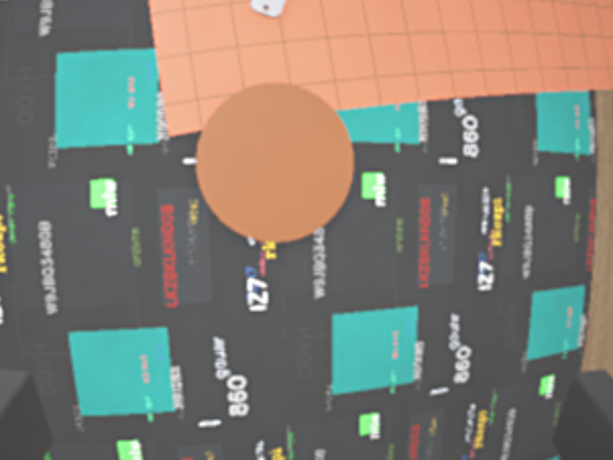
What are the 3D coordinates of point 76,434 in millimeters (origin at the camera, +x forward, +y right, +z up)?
(278, -148, -130)

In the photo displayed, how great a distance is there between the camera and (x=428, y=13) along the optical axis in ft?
1.028

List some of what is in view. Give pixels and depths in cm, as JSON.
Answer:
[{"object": "coaster", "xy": [273, 161], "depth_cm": 29.2}]

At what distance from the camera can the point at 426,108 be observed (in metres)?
0.320

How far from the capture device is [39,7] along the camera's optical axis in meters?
0.248

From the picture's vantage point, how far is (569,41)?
34.9 centimetres

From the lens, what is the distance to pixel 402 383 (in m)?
0.336

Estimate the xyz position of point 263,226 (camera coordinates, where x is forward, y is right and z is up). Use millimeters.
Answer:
(294, -25, 2)

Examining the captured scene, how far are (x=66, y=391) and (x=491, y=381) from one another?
306 mm

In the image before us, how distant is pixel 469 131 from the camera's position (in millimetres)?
330

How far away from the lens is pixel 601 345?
127.4 cm

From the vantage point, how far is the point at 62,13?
0.830 feet
